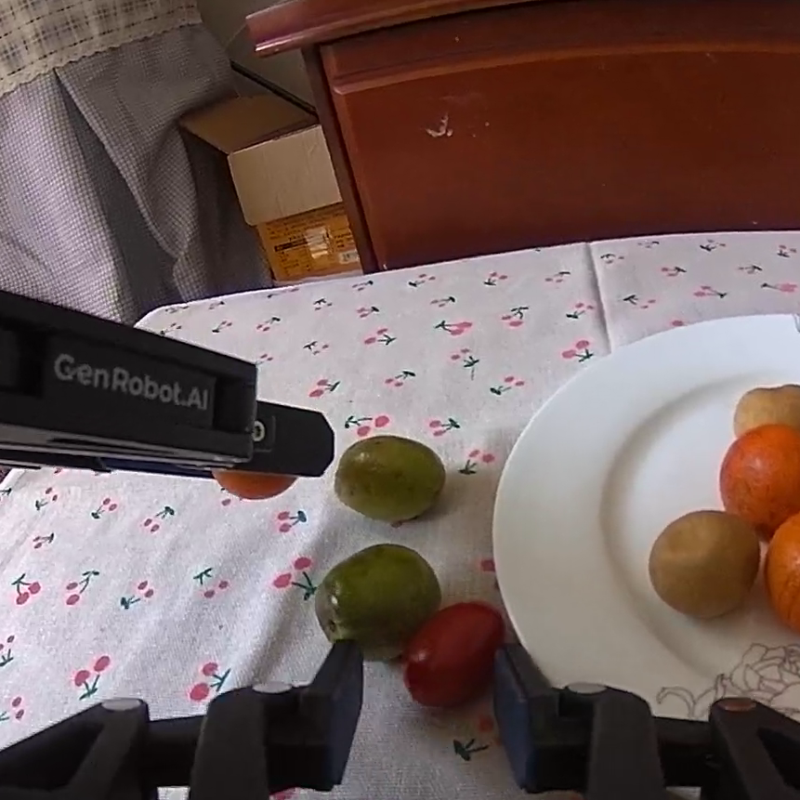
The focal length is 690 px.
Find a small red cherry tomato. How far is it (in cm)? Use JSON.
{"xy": [451, 656], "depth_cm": 15.5}
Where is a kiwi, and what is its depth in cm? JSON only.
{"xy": [703, 556], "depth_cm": 15.1}
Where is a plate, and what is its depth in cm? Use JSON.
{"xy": [626, 446], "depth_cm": 21.5}
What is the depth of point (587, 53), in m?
0.307
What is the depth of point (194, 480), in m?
0.269
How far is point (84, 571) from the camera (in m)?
0.241
